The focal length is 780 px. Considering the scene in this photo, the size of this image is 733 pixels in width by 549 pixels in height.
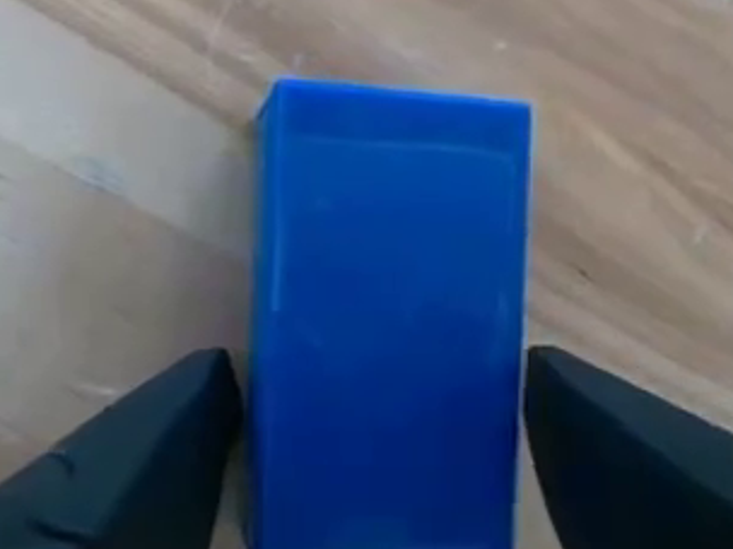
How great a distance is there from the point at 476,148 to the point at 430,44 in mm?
22

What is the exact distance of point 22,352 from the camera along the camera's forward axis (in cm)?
9.4

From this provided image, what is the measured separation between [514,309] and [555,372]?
0.43 inches

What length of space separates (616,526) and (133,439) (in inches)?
1.97

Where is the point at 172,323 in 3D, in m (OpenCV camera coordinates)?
(-0.025, 0.006, 0.098)

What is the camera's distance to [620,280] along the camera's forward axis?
0.11 m

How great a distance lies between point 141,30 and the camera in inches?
3.74

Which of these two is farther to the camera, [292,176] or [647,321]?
[647,321]

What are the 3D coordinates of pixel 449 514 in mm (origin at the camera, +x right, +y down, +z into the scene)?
(9, 27, 91)

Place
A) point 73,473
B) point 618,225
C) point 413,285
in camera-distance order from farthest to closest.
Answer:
1. point 618,225
2. point 413,285
3. point 73,473

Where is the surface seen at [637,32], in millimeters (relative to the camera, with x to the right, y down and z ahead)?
(38, -35, 112)

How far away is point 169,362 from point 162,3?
0.04 m

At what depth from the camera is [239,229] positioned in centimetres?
10.0

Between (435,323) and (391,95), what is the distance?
2.6 centimetres

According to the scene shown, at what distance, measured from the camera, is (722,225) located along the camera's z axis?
11.8cm

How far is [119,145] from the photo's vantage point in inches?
3.75

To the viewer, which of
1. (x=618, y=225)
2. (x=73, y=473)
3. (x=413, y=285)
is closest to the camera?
(x=73, y=473)

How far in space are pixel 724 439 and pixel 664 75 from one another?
0.186ft

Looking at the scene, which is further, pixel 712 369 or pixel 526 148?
pixel 712 369

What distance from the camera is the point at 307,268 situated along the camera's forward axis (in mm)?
87

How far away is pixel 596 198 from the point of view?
0.369 feet

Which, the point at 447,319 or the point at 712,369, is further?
the point at 712,369

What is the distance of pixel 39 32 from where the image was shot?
3.62 inches
